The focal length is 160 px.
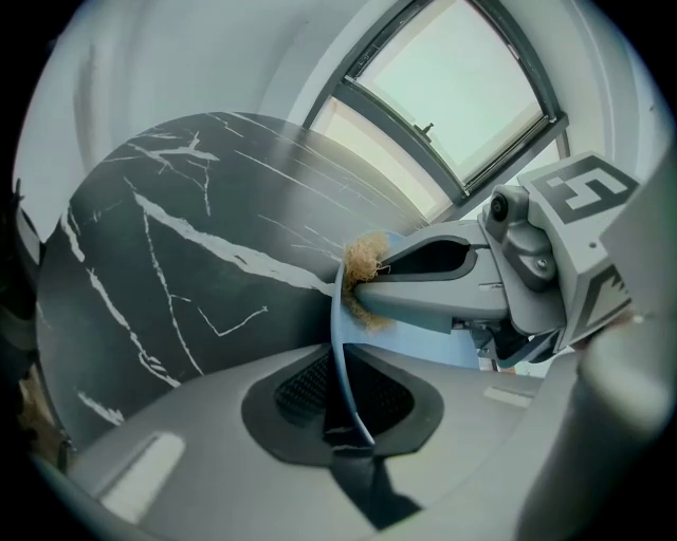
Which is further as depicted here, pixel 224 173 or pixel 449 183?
pixel 449 183

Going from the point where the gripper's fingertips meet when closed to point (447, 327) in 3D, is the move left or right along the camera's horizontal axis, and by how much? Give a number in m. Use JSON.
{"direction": "right", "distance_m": 0.059}

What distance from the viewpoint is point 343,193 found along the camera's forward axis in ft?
0.835

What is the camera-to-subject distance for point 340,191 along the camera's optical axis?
0.252m

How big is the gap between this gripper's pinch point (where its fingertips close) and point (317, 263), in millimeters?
73

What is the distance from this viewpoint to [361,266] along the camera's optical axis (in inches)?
4.48

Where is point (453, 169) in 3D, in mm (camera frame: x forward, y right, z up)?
(695, 649, 552)

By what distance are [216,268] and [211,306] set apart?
2.7cm

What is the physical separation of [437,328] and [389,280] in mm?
44

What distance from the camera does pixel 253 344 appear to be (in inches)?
3.34

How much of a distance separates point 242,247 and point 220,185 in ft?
0.259

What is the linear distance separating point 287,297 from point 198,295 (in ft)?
0.195

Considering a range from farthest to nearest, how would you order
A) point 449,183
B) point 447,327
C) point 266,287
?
point 449,183, point 266,287, point 447,327

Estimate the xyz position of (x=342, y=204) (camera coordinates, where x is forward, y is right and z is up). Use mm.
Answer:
(232, 7, 96)

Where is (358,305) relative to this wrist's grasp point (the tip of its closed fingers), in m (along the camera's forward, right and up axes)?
(0.025, 0.010, 0.020)

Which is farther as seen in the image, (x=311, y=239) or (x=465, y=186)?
(x=465, y=186)

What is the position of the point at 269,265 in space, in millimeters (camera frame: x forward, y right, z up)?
(118, -53, 2)

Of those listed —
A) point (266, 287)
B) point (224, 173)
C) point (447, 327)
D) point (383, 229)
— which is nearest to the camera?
point (447, 327)

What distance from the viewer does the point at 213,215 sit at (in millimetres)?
109

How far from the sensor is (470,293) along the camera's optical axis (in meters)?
0.073

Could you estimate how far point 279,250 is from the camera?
13.0 cm

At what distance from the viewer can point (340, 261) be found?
0.542 ft

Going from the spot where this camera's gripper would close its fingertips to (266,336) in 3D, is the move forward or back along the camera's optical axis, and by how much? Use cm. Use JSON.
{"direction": "back", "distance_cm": 1.8}

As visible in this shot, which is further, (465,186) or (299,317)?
(465,186)

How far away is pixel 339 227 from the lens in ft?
0.640

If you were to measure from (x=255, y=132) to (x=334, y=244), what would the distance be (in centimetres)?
26.5

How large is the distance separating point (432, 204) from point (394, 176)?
0.998 ft
